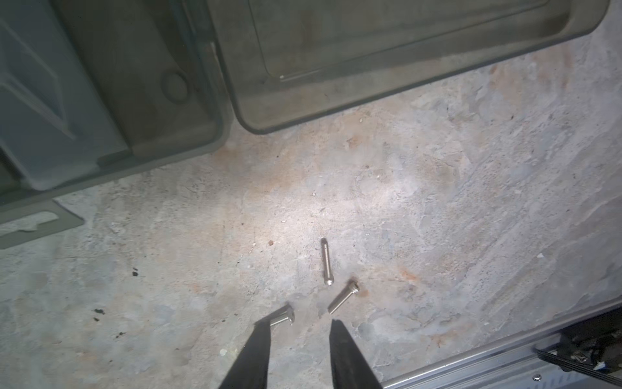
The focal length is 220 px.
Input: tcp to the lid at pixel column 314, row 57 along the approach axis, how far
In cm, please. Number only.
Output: 7.8
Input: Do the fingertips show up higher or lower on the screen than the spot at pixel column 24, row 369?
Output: higher
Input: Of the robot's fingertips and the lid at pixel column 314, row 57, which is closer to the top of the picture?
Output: the lid at pixel column 314, row 57
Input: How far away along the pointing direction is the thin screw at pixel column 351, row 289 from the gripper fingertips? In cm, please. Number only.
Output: 7.1
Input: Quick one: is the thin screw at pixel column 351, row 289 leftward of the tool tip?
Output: no
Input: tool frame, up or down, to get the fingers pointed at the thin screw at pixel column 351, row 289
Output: down
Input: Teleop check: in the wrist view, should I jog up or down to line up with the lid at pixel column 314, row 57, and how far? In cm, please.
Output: up: 10.1
